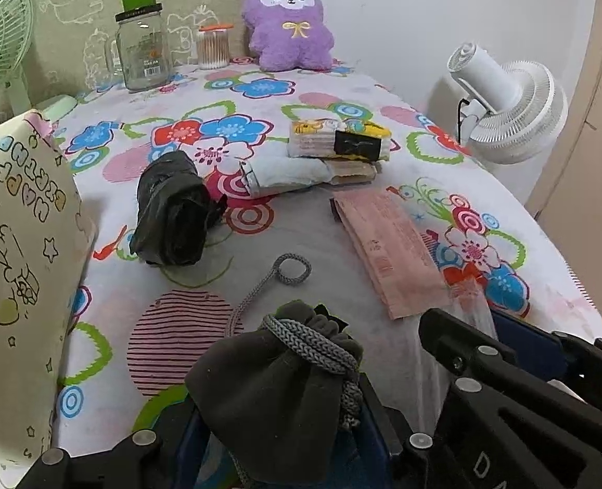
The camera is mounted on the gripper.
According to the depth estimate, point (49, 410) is 9.6 centimeters from the camera.
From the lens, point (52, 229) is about 12.8 centimeters away.
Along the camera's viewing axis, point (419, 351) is 13.9 centimeters out.
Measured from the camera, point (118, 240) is 18.2 centimeters away.
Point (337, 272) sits 17.0 centimeters from the camera.
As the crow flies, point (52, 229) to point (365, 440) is 16.8 centimeters.
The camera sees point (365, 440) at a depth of 8.0 centimeters.
